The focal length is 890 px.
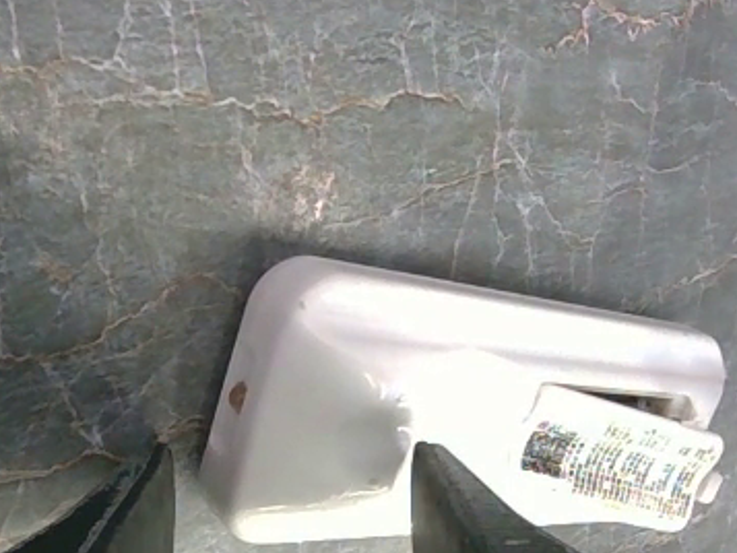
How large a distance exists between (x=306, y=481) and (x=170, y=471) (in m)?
0.023

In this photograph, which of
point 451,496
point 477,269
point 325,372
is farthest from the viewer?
point 477,269

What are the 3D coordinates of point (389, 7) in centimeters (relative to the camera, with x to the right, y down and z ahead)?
(0.3, -4.3, 14.7)

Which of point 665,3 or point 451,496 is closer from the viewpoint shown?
point 451,496

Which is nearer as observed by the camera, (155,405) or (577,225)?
(155,405)

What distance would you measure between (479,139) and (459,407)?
5.0cm

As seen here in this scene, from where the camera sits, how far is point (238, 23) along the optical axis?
13.2cm

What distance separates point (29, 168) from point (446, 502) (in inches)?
2.79

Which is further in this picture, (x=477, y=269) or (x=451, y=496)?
(x=477, y=269)

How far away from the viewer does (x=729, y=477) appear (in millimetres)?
279

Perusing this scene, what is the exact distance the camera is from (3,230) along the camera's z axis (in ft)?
0.392

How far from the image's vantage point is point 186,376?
14.5 centimetres

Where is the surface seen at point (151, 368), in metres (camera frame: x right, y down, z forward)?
(-0.035, 0.015, 0.141)

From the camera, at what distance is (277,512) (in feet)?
0.475

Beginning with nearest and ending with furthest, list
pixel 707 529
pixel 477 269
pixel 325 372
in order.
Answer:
pixel 325 372 → pixel 477 269 → pixel 707 529

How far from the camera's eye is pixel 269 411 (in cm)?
13.7

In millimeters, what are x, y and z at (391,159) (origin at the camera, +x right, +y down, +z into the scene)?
(4, -20, 158)

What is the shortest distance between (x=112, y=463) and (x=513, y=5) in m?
0.105

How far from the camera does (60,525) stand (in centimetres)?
10.1

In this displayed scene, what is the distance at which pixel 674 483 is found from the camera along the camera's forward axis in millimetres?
190

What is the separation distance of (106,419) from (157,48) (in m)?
0.057

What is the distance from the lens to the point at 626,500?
0.185 m

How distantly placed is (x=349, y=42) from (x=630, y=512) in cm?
11.2
